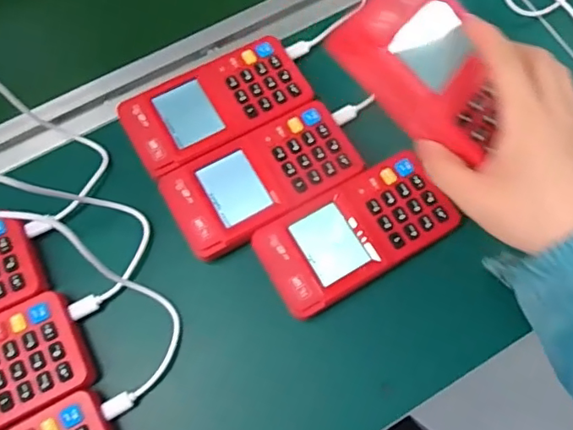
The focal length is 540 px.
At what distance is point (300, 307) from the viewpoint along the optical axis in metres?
0.354

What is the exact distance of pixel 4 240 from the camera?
0.382 m

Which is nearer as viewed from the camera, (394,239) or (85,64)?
(394,239)

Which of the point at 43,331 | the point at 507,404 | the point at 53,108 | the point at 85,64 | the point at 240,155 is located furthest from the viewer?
the point at 507,404

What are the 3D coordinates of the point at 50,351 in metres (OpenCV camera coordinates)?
(-0.150, 0.087, 0.357)

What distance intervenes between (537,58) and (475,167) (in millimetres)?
74

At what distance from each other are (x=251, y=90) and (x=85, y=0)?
315 millimetres

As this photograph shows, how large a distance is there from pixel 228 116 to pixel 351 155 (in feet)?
0.315

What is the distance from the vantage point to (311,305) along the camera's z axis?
354mm

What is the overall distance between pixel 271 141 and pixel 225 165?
38 millimetres

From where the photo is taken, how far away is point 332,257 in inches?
14.43

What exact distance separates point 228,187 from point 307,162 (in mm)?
59

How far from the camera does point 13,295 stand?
0.371m

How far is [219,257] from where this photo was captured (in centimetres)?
37.9

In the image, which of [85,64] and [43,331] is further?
[85,64]

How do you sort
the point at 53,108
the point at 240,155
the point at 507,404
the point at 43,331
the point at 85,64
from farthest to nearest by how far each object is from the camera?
the point at 507,404, the point at 85,64, the point at 53,108, the point at 240,155, the point at 43,331

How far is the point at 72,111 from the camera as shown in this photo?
43.8 cm

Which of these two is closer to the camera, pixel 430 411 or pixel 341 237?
pixel 341 237

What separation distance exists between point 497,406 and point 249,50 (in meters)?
0.654

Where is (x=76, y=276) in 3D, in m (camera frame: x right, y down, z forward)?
(-0.143, 0.042, 0.384)

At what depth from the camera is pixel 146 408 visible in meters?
0.358

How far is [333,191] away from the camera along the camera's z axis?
1.258ft

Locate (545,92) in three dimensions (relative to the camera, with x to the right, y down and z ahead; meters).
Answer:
(0.147, -0.069, 0.297)
